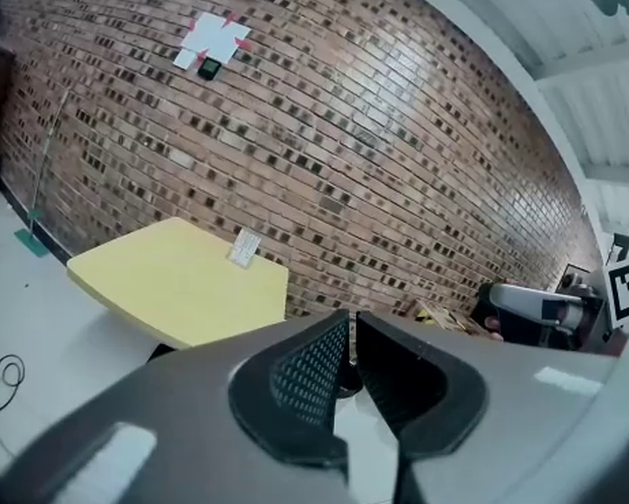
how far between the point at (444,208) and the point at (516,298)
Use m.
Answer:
1.053
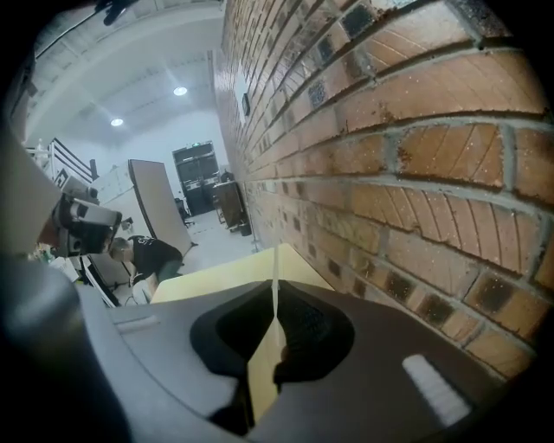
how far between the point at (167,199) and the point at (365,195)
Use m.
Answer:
2.819
